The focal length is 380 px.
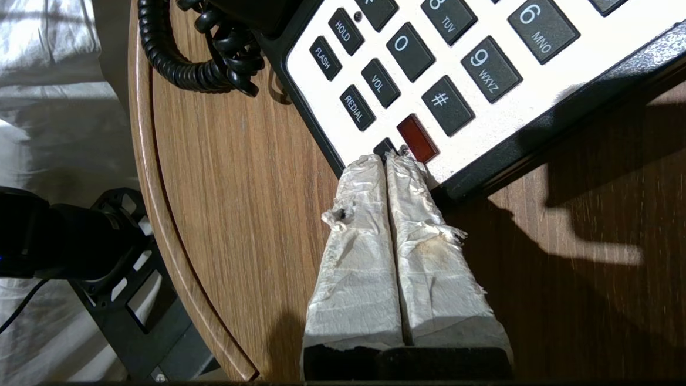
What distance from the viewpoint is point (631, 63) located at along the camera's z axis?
0.264ft

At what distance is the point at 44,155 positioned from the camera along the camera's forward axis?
494 millimetres

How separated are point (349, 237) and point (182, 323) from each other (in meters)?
0.427

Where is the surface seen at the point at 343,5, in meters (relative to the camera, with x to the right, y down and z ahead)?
(0.000, -0.062, 0.125)

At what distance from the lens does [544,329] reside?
14.0cm

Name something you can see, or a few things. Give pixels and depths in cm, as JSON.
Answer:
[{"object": "red key", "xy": [418, 138], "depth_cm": 11.7}, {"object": "keypad", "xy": [443, 41], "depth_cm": 10.7}]

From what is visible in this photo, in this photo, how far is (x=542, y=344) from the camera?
142mm

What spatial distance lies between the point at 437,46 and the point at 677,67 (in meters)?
0.055

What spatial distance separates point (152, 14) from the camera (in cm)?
24.0

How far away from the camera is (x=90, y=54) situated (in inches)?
16.85

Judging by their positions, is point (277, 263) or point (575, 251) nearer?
point (575, 251)

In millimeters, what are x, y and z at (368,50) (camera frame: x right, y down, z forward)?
(8, -46, 123)

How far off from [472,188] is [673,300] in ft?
0.241

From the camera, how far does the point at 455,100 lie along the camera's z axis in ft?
0.349

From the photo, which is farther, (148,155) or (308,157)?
(148,155)

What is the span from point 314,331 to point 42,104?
1.708ft

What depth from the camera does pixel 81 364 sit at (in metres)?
0.765

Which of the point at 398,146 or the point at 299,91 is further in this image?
the point at 299,91
